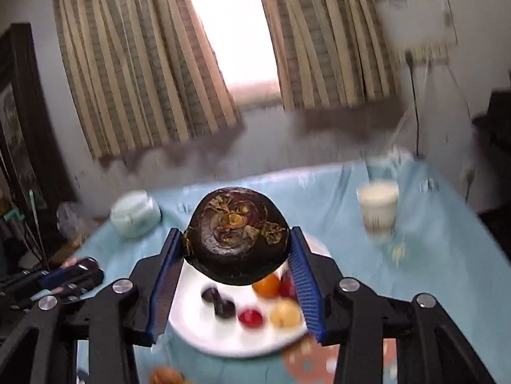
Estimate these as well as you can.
To end up at the dark round fruit @ <236, 234>, should the cup @ <377, 206> be nudged left or right?
[A] right
[B] left
Answer: [B]
Moving the cup @ <377, 206> horizontally to reach the white plate @ <223, 339>: right or left?
[A] left
[B] right
Answer: [A]
Is the width of the dark round fruit @ <236, 234> small enough for fingers that open to 60 millimetres?
[A] Yes
[B] No
Answer: [A]
in the photo, does the cup @ <377, 206> have to go down or up to get to the white plate @ <223, 339>?
[A] down
[B] up
Answer: [A]
quick depth q: does the dark round fruit @ <236, 234> need to go farther from the cam or closer to the cam to get to the white plate @ <223, 339>?
[A] farther
[B] closer
Answer: [A]
To land on the white plate @ <223, 339>, should the dark round fruit @ <236, 234> move up or down on screen?
[A] down
[B] up
Answer: [A]
